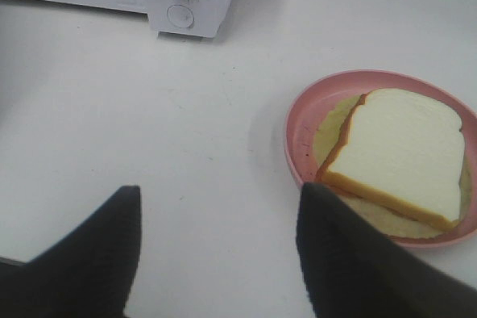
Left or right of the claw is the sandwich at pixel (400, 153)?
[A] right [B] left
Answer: A
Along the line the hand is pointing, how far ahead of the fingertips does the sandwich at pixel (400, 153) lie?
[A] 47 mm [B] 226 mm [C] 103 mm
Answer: B
